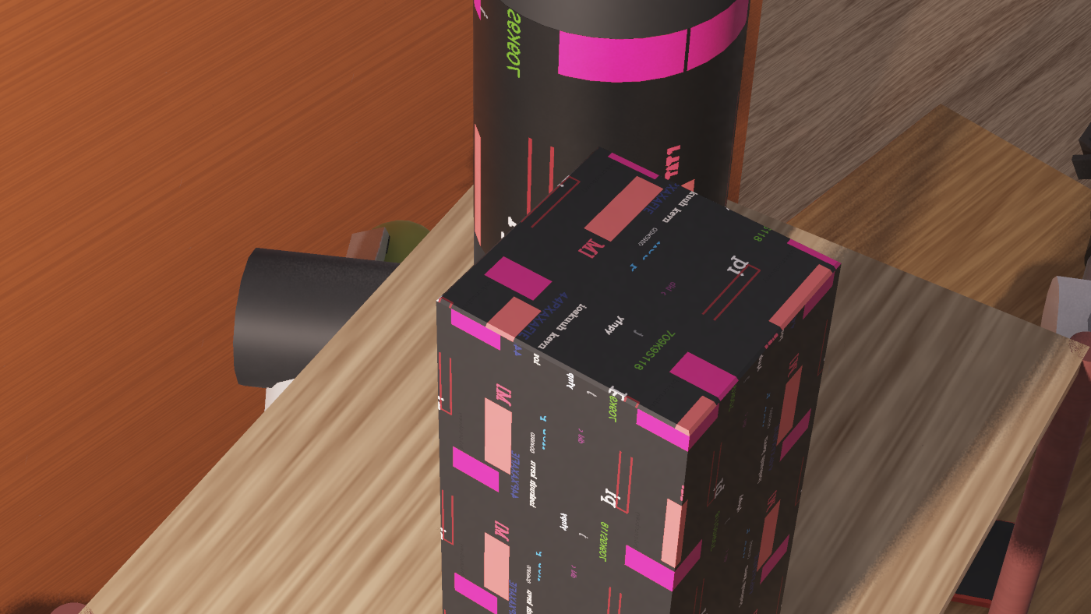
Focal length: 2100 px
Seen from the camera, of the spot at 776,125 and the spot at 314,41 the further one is the spot at 776,125.
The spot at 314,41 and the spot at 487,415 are 0.96 m apart.
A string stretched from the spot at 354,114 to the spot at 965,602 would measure 0.56 m.
